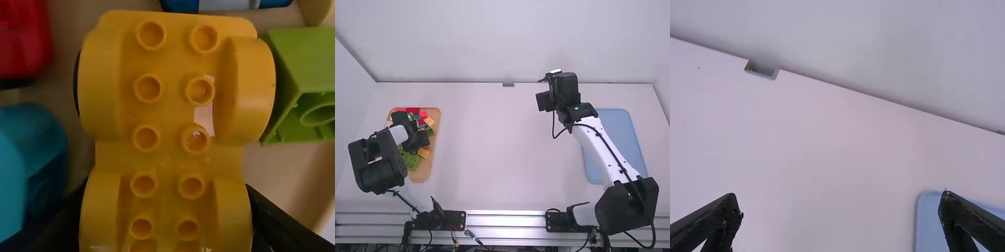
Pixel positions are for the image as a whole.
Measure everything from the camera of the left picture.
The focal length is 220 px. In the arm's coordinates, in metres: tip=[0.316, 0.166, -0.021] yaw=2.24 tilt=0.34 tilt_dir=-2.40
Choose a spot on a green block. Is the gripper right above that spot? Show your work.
Green block: at (306, 81)
Going straight down, the gripper lands at: (159, 198)
Gap right in the picture ~ 0.043 m
Gap up in the picture ~ 0.048 m
Picture right, in the arm's axes = (cos(yaw), sin(yaw)) = (cos(2.24), sin(2.24)) = (-0.620, 0.784)
Picture up, in the arm's axes = (-sin(yaw), cos(yaw)) = (-0.784, -0.620)
Move = gap right * picture right + gap up * picture up = 0.043 * (-0.620, 0.784) + 0.048 * (-0.784, -0.620) = (-0.064, 0.004) m
Goal = tip + move = (0.316, 0.166) + (-0.064, 0.004) = (0.252, 0.170) m
Distance to move = sqrt((-0.064)**2 + 0.004**2) = 0.064 m
Lined up (within 0.02 m)? 0.064 >= 0.02, so no
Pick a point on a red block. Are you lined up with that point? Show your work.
Red block: at (11, 25)
Going straight down, the gripper lands at: (159, 198)
Gap right in the picture ~ -0.045 m
Gap up in the picture ~ 0.065 m
Picture right, in the arm's axes = (cos(yaw), sin(yaw)) = (cos(2.24), sin(2.24)) = (-0.620, 0.784)
Picture up, in the arm's axes = (-sin(yaw), cos(yaw)) = (-0.784, -0.620)
Move = gap right * picture right + gap up * picture up = -0.045 * (-0.620, 0.784) + 0.065 * (-0.784, -0.620) = (-0.023, -0.076) m
Goal = tip + move = (0.316, 0.166) + (-0.023, -0.076) = (0.293, 0.090) m
Distance to move = sqrt((-0.023)**2 + (-0.076)**2) = 0.079 m
Lined up (within 0.02 m)? 0.079 >= 0.02, so no
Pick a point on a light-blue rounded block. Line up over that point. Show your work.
Light-blue rounded block: at (5, 167)
Going straight down, the gripper lands at: (159, 198)
Gap right in the picture ~ -0.045 m
Gap up in the picture ~ 0.023 m
Picture right, in the arm's axes = (cos(yaw), sin(yaw)) = (cos(2.24), sin(2.24)) = (-0.620, 0.784)
Picture up, in the arm's axes = (-sin(yaw), cos(yaw)) = (-0.784, -0.620)
Move = gap right * picture right + gap up * picture up = -0.045 * (-0.620, 0.784) + 0.023 * (-0.784, -0.620) = (0.010, -0.050) m
Goal = tip + move = (0.316, 0.166) + (0.010, -0.050) = (0.326, 0.116) m
Distance to move = sqrt(0.010**2 + (-0.050)**2) = 0.051 m
Lined up before the move (within 0.02 m)? 0.051 >= 0.02, so no
